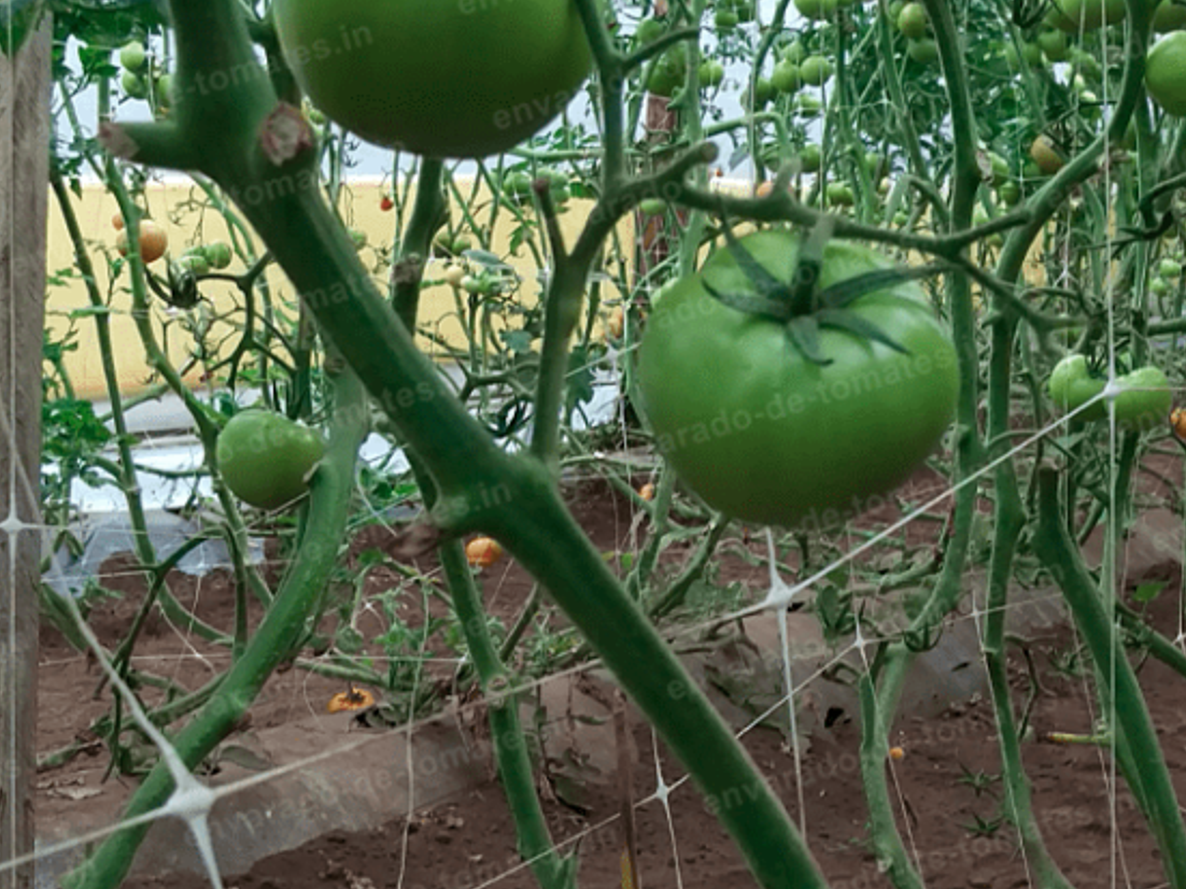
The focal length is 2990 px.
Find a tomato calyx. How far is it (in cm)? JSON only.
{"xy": [808, 295], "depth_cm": 81.1}
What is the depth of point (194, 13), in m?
0.683
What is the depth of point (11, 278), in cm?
168.8
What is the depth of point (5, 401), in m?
1.649
